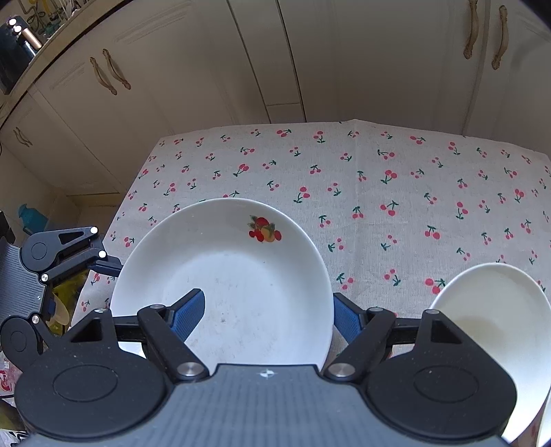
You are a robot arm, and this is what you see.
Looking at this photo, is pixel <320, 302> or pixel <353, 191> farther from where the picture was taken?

Farther: pixel <353, 191>

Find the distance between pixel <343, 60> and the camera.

Roughly 385 mm.

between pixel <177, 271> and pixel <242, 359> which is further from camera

Pixel <177, 271> is deeper.

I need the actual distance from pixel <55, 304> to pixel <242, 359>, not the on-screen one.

approx 185 mm

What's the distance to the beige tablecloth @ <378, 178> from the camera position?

215 mm, roughly.

